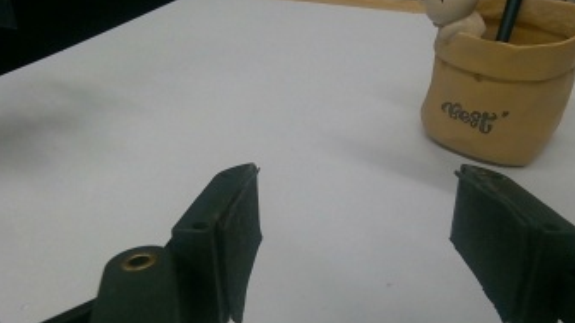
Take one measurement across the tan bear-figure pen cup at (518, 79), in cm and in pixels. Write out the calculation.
True span ≈ 7.3 cm
Edges: (434, 57), (570, 93)
Apparent span = √((570 − 434)² + (93 − 57)²) = 141 px
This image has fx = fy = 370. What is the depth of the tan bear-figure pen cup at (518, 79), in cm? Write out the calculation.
Distance from the camera = focal length × true span ÷ apparent span = 370 × 7.3 ÷ 141 = 19.2 cm
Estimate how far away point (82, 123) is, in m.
0.34
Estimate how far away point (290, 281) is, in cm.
18.5
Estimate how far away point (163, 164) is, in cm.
27.4
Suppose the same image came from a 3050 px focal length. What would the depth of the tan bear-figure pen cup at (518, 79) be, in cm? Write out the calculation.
Distance from the camera = focal length × true span ÷ apparent span = 3050 × 7.3 ÷ 141 = 157.9 cm
